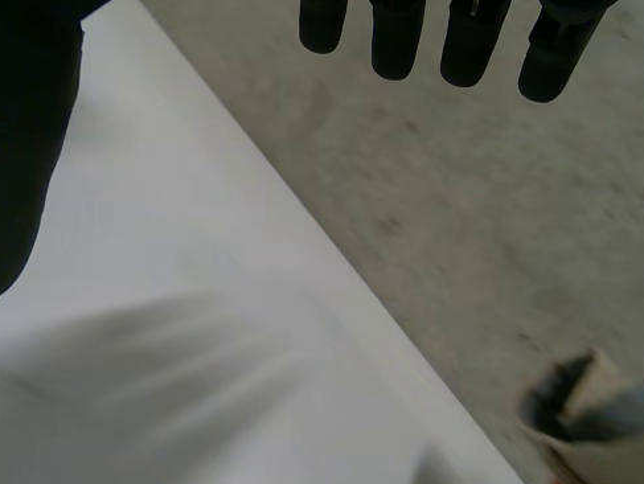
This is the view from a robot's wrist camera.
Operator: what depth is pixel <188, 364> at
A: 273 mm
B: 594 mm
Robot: A: 273 mm
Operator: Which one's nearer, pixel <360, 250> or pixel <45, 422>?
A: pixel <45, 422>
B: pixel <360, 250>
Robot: A: pixel <45, 422>
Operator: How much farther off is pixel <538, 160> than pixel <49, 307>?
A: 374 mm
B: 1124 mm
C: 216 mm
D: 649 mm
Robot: A: 374 mm
